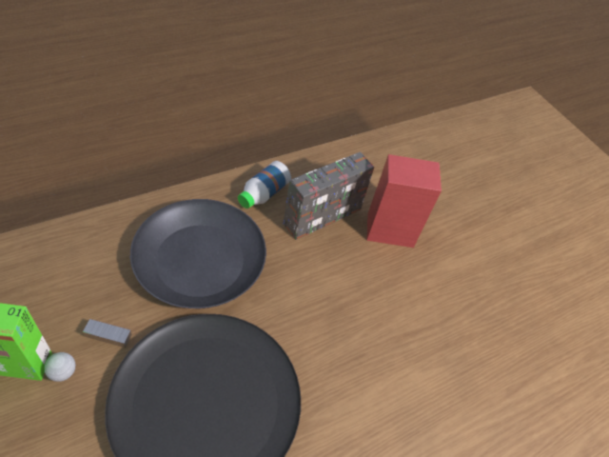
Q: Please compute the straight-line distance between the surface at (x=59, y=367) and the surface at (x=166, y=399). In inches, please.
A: 6.0
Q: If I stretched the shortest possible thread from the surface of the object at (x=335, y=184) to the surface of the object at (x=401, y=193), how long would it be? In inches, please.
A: 0.6
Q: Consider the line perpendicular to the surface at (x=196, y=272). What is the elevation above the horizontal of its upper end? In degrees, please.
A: 90
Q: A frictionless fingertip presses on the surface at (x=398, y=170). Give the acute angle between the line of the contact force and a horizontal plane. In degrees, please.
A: 90
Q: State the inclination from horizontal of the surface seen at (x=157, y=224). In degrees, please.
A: 39
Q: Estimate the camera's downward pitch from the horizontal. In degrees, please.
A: 52
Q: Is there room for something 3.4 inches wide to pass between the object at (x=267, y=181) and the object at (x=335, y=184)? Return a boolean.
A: False
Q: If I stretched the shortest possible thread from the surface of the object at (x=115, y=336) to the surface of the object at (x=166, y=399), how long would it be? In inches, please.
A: 0.7
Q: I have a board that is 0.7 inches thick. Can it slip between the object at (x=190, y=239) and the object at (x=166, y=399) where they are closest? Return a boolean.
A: False
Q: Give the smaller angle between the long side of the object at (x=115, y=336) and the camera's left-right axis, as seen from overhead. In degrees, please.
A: 13
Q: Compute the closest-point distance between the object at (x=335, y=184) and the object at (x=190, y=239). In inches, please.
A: 2.2
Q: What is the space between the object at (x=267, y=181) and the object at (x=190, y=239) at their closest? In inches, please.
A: 0.8
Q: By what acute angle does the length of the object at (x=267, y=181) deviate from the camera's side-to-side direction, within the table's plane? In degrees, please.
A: 51
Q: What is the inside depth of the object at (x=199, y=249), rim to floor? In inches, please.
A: 1.1
